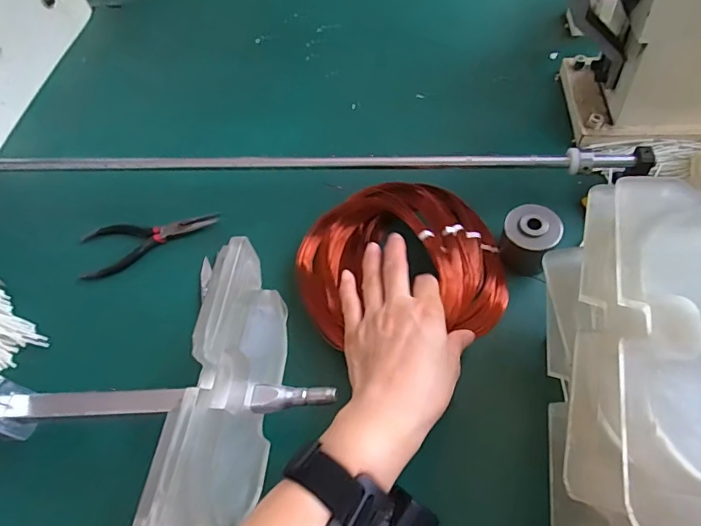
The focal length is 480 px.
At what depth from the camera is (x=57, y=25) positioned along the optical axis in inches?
27.81

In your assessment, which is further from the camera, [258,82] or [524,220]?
[258,82]

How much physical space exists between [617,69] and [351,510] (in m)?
0.473

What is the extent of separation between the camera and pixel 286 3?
0.725 m

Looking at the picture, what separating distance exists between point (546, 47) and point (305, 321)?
0.459 metres

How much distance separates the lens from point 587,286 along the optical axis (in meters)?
0.271

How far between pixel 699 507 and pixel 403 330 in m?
0.180

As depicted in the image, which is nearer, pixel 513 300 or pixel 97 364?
pixel 513 300

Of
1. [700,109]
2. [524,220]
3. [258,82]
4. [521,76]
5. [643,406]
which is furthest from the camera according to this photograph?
[258,82]

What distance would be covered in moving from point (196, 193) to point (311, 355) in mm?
240

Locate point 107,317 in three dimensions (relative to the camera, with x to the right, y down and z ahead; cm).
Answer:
(-22.3, 5.1, 46.9)

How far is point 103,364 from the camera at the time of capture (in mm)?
465

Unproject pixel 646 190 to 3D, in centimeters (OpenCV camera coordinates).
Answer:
(17.6, -4.3, 27.1)

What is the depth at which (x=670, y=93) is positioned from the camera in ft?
1.491

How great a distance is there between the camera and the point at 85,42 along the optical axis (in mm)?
739

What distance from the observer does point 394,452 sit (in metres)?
0.274

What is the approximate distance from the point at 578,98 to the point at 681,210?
298 mm

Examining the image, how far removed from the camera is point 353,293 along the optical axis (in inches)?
14.40

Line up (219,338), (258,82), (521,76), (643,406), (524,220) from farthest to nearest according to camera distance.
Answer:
(258,82), (521,76), (524,220), (219,338), (643,406)

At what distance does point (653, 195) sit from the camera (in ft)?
0.885

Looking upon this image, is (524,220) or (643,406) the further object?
(524,220)

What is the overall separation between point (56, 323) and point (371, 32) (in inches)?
19.40

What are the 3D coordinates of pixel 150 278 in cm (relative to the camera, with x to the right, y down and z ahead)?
(-19.1, 1.5, 48.5)
